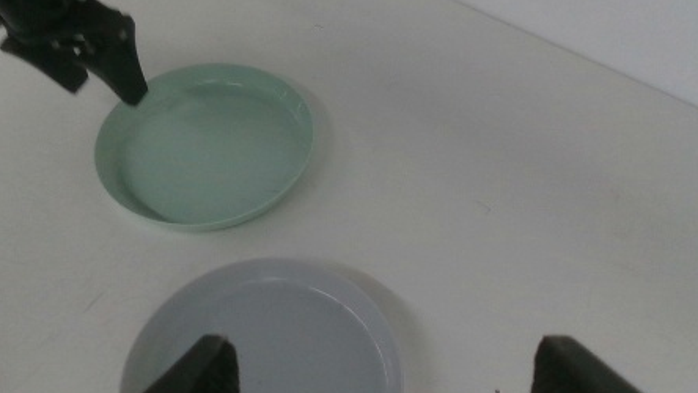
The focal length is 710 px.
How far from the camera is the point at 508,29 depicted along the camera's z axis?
69.0cm

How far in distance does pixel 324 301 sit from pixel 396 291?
2.16 inches

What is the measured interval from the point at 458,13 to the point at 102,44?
346mm

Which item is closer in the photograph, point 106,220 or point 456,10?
point 106,220

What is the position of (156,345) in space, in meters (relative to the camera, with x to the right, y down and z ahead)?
(-0.136, 0.105, 0.504)

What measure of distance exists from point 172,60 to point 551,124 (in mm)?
358

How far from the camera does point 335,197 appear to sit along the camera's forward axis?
0.58 metres

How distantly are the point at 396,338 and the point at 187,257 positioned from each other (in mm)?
176

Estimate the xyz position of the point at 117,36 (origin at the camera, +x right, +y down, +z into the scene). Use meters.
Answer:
(-0.173, -0.119, 0.533)

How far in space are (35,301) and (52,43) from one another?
0.19 m

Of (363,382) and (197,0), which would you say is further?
(197,0)

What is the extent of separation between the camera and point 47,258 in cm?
56.4

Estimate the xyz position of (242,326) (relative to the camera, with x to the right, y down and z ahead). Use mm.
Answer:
(-77, 94, 516)

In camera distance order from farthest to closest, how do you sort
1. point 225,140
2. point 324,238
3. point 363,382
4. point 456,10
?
point 456,10
point 225,140
point 324,238
point 363,382

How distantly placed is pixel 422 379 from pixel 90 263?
0.893 feet

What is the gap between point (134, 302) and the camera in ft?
1.76

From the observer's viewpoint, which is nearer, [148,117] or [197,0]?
[148,117]

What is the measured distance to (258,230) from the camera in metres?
0.57

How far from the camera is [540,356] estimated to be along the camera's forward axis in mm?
112

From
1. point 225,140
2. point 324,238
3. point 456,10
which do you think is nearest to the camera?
point 324,238

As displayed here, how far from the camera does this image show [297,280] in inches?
20.90

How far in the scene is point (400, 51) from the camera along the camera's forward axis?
0.68 meters

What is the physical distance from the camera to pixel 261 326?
51.4cm
